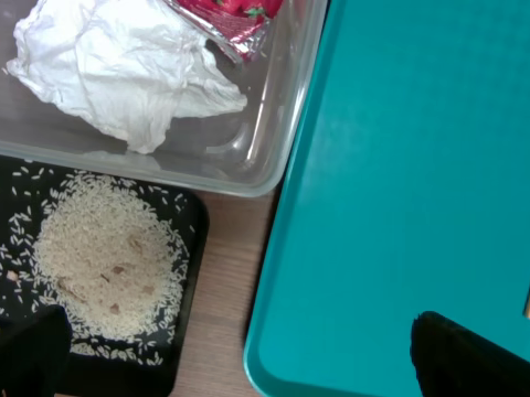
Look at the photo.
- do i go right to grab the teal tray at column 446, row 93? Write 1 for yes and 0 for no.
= 1
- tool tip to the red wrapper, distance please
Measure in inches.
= 9.0
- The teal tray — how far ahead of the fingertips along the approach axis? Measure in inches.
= 9.7
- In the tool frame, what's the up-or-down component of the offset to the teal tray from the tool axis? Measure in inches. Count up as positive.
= 0.8
